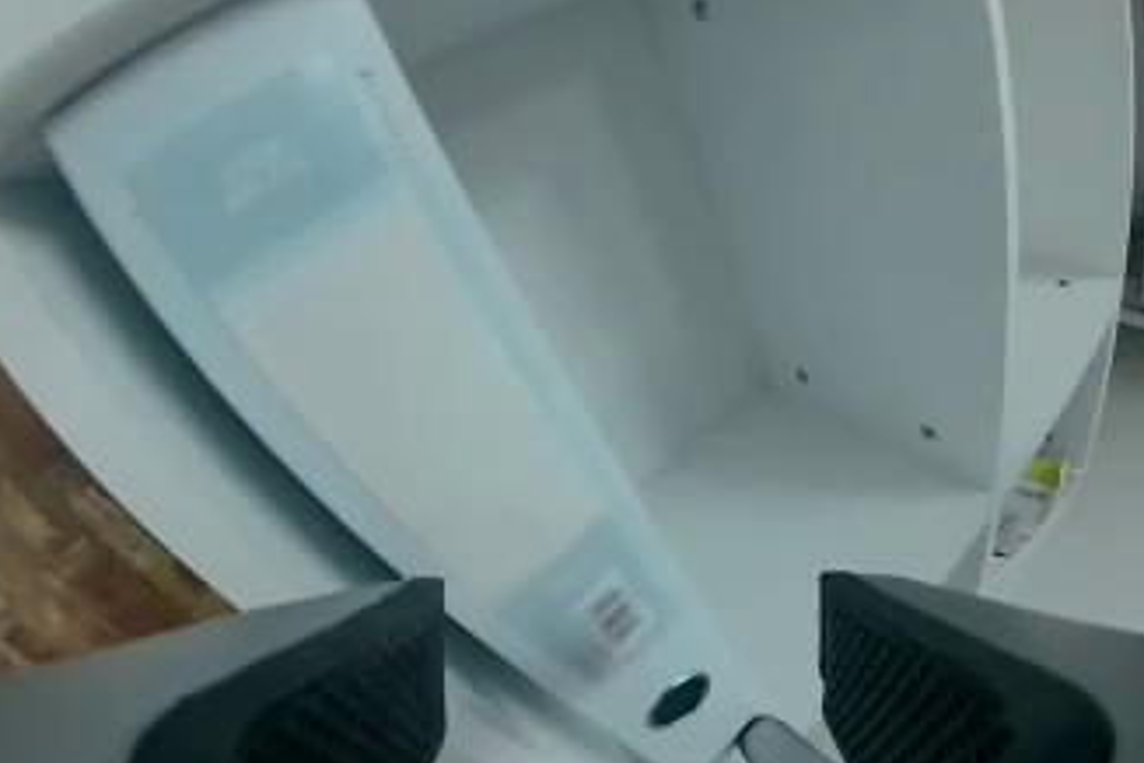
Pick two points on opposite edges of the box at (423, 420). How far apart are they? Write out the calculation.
Actual size: about 5.5 cm
Opposite edges: (306, 486), (551, 349)
Size in the image = sqrt((551 - 306)^2 + (486 - 349)^2) = 281 px
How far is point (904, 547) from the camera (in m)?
0.324
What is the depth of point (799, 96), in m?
0.289
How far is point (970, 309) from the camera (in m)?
0.273
